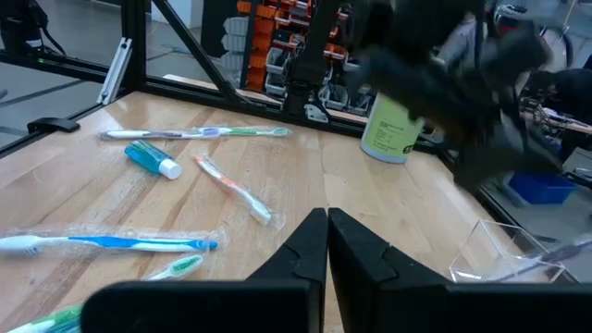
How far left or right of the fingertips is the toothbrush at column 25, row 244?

Left 24.6 centimeters

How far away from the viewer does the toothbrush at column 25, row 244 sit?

Around 25.7 centimeters

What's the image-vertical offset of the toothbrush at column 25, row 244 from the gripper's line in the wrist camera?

Down 9.6 centimeters

